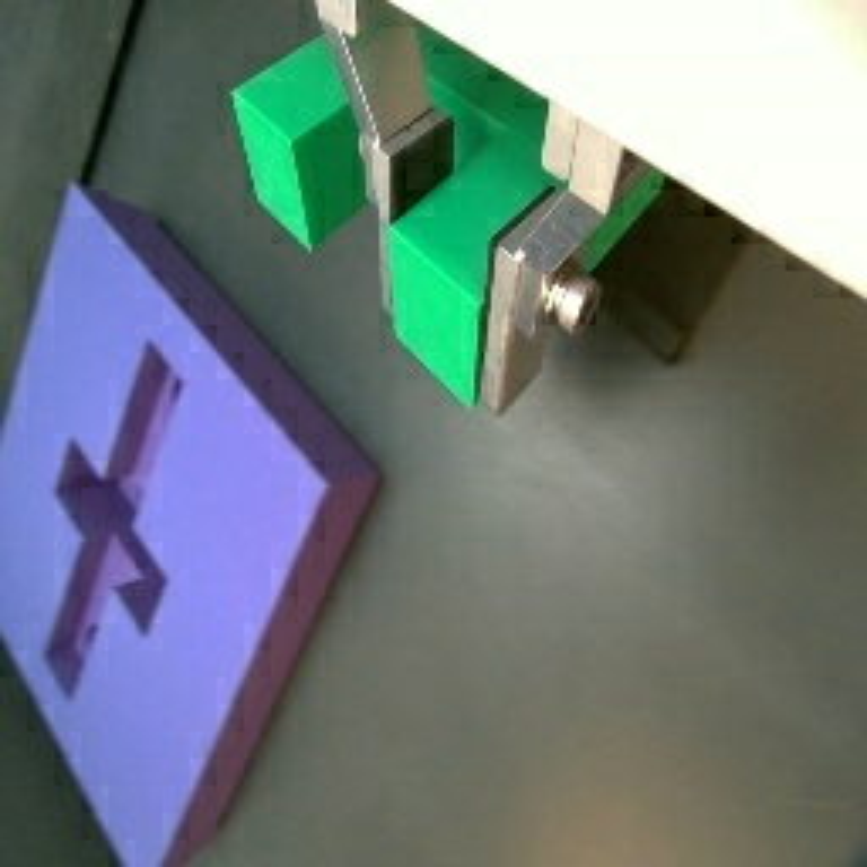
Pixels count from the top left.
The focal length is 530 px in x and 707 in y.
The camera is 25.7 cm above the table.
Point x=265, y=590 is 5.4 cm above the table.
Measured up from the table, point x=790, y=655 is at 0.0 cm.
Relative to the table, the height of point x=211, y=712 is 5.3 cm.
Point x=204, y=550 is 5.3 cm above the table.
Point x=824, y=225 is 17.8 cm above the table.
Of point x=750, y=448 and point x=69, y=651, point x=69, y=651 is higher.
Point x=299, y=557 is 5.0 cm above the table.
